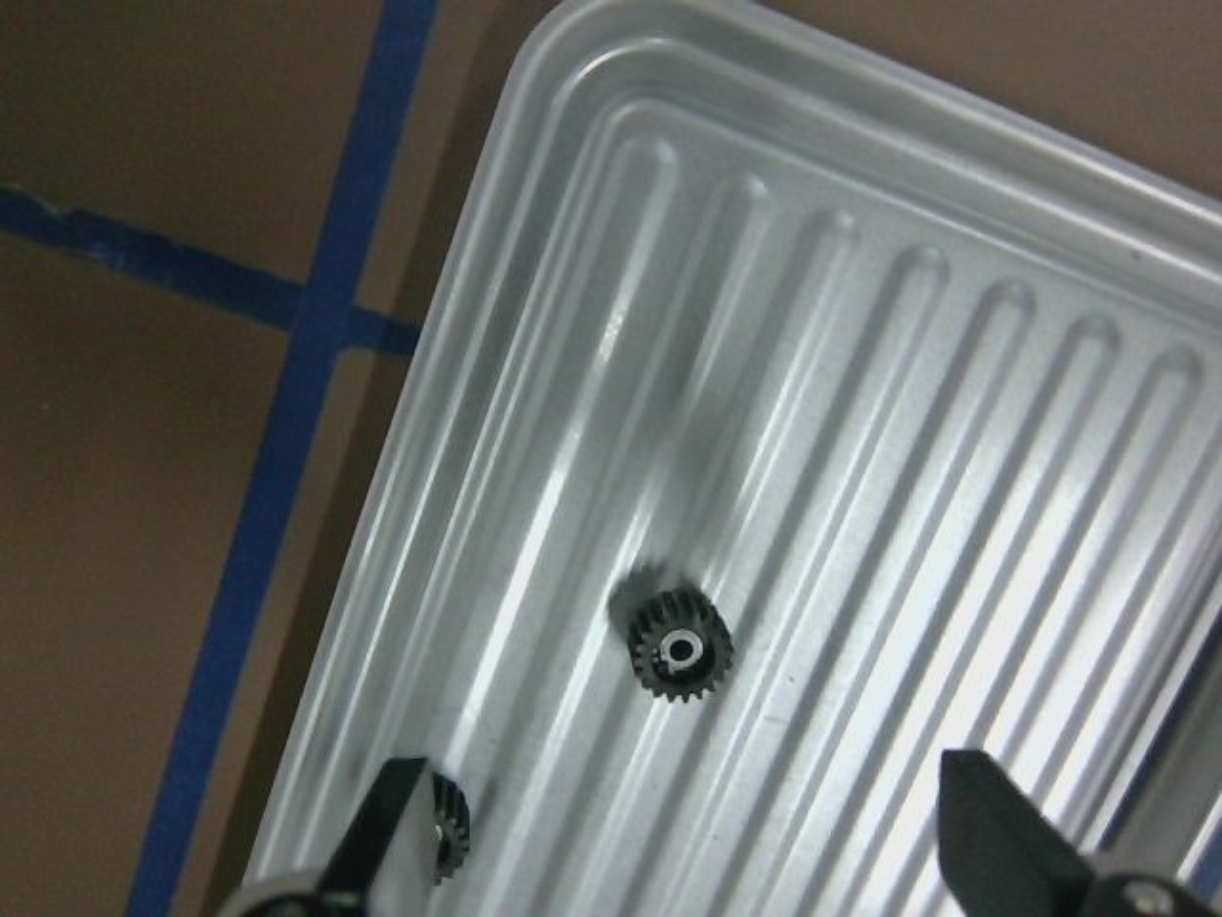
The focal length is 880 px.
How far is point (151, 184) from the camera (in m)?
0.173
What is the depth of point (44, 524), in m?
0.185
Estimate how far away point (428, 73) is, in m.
0.172
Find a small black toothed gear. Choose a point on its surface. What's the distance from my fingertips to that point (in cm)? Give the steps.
Where the fingertips would meet: pixel (682, 784), depth: about 16.0 cm
Small black toothed gear: pixel (680, 648), depth: about 18.8 cm
Ahead = object depth - fingertip depth = 18.8 - 16.0 = 2.8 cm
Right of the fingertips: about 0.2 cm
Down from the fingertips: about -1.8 cm
Straight-line distance = sqrt(ahead^2 + right^2 + down^2) = sqrt(2.8^2 + 0.2^2 + (-1.8)^2) = 3.3 cm
